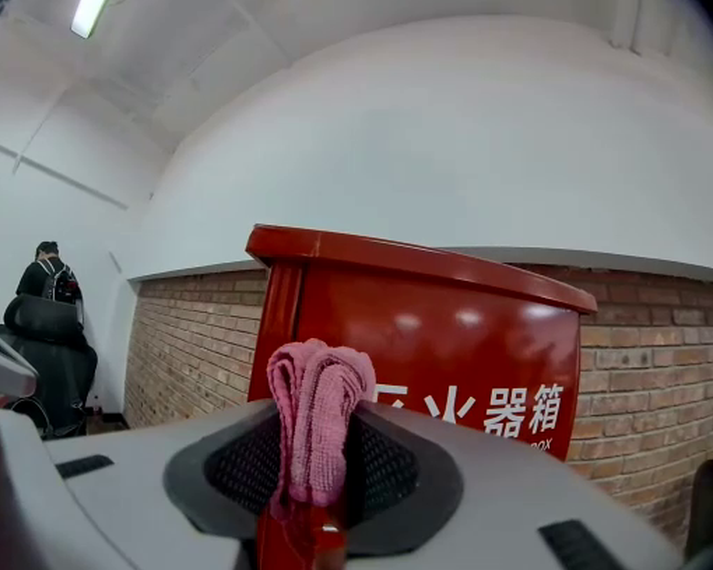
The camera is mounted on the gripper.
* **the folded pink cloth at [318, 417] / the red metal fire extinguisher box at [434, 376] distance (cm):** 9.7
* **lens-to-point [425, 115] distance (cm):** 60.0
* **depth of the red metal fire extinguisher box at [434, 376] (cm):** 14.0
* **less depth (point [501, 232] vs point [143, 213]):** point [501, 232]
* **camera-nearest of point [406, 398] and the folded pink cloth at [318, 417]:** folded pink cloth at [318, 417]
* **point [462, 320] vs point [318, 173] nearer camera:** point [462, 320]
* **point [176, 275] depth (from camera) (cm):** 101.6
